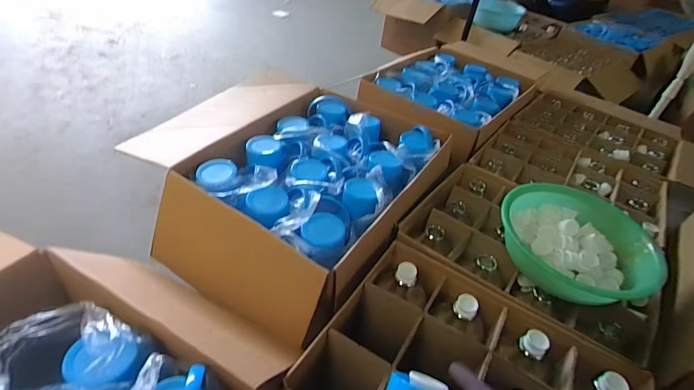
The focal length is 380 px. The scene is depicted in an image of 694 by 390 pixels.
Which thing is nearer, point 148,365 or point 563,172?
point 148,365

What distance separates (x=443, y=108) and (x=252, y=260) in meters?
0.98

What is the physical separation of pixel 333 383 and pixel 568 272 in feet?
2.03

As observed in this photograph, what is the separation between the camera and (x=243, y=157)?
3.607ft

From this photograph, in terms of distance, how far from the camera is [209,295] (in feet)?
3.18

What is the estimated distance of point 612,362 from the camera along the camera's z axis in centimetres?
79.7

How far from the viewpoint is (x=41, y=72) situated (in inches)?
87.32

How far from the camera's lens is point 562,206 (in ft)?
3.44

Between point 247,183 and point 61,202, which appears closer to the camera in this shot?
point 247,183

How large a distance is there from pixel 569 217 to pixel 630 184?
60.8 centimetres

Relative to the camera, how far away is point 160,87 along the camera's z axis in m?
2.25

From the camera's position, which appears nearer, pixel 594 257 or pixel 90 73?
pixel 594 257

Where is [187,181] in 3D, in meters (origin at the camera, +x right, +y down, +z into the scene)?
(-0.385, -0.032, 0.923)

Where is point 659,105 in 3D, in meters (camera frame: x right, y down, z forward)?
(1.677, -0.480, 2.055)

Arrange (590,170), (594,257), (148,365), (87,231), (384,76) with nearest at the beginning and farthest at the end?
(148,365)
(594,257)
(87,231)
(590,170)
(384,76)

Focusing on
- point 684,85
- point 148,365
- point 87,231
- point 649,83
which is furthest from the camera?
point 649,83

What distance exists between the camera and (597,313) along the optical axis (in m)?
0.87

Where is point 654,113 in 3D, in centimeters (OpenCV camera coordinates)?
(165.1, -43.9, 205.4)

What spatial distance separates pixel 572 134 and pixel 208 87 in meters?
1.93

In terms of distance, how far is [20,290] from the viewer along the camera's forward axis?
0.72 meters

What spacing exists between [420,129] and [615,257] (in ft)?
2.02

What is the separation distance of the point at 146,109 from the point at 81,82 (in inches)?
19.12

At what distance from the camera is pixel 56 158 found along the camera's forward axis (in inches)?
65.30
